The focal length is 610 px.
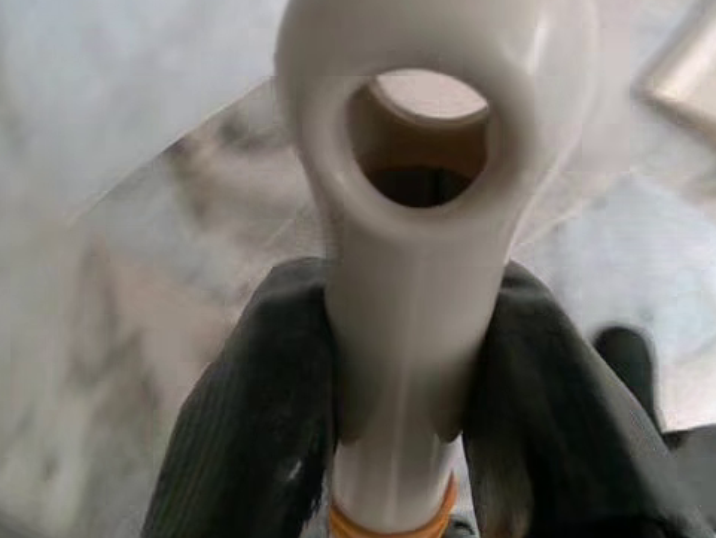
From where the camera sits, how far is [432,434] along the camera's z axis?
0.277 ft

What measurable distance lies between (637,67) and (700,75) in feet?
0.21

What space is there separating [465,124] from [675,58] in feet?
2.38

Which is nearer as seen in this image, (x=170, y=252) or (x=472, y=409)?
(x=472, y=409)

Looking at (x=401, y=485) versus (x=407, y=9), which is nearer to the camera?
(x=407, y=9)

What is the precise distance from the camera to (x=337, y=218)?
2.47 inches

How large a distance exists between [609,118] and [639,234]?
0.435 ft

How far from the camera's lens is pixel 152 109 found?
67.6 cm

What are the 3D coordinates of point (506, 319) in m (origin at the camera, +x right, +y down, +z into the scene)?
(0.018, 0.006, 0.075)

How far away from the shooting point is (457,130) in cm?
6.7

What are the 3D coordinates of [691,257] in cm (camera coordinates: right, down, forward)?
(36.6, -1.3, 66.5)

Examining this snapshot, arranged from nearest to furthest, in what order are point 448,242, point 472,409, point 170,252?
point 448,242 → point 472,409 → point 170,252

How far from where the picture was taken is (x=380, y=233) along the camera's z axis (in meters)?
0.06

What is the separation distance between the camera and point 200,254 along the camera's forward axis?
0.66 metres

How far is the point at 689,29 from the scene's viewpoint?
67.0cm

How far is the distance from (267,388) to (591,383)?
34 mm

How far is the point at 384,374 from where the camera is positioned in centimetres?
7.5

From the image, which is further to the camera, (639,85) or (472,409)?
(639,85)

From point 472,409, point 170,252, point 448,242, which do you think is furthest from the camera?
point 170,252

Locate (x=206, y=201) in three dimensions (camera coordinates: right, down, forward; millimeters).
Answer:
(-168, -74, 662)

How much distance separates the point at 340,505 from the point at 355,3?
7.8 centimetres

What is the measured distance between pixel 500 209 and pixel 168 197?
0.65 meters

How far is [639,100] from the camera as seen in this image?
0.67 metres
